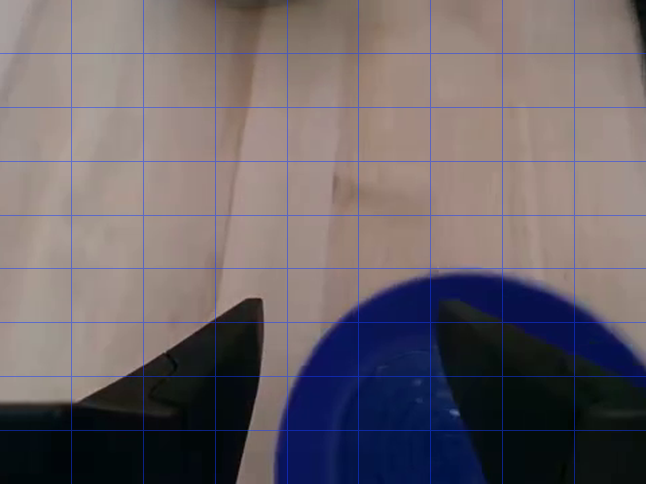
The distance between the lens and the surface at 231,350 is 0.08 m.
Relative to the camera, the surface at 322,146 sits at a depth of 0.22 m.
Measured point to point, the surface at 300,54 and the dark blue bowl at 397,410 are 0.19 m apart.
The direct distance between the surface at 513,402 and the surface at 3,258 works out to 0.22 m.
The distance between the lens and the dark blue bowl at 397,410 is 0.17 m.
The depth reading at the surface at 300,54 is 0.24 m.
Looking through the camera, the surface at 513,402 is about 0.07 m away.
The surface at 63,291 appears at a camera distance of 0.19 m.
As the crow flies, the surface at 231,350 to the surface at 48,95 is 0.23 m.
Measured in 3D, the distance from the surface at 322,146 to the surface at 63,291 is 0.14 m.
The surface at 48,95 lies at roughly 0.23 m from the camera.
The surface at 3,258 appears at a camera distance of 0.20 m.
